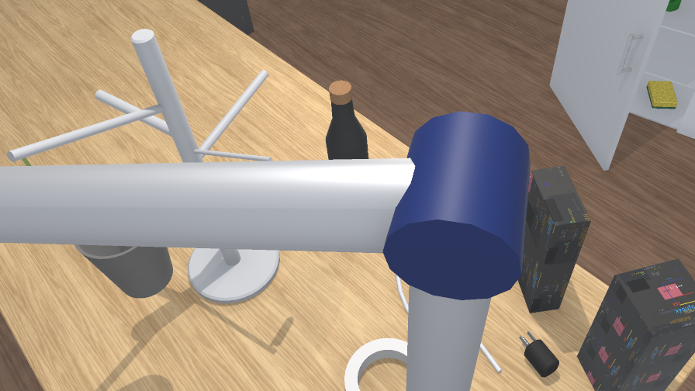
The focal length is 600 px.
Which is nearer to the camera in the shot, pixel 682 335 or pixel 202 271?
pixel 682 335

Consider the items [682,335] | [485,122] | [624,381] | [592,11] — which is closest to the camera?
[485,122]

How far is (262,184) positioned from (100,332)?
27.40 inches

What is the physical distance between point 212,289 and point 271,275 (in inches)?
3.41

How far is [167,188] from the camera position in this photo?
280 millimetres

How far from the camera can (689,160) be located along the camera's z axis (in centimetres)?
174.8

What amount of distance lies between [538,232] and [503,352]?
172 mm

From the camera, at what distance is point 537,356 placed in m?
0.746

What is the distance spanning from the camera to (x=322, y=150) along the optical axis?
1.052 metres

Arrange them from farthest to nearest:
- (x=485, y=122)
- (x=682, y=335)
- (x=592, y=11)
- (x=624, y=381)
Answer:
1. (x=592, y=11)
2. (x=624, y=381)
3. (x=682, y=335)
4. (x=485, y=122)

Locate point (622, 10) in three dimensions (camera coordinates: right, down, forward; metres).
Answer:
(0.683, -0.459, 1.494)

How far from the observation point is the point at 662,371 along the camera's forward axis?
0.664m

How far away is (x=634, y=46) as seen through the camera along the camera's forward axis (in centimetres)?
147.4

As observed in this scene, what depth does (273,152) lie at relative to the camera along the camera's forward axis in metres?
1.059

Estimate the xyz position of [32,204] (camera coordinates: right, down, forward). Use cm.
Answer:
(-15.8, 0.4, 30.1)

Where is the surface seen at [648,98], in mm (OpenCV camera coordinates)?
(960, -309, 1922)

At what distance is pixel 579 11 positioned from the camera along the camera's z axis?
67.21 inches

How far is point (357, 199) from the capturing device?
0.823 feet

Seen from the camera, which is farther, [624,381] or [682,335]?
[624,381]

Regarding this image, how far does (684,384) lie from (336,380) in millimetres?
961

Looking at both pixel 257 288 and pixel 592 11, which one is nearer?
pixel 257 288

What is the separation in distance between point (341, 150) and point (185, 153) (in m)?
0.230

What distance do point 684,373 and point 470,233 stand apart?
674mm
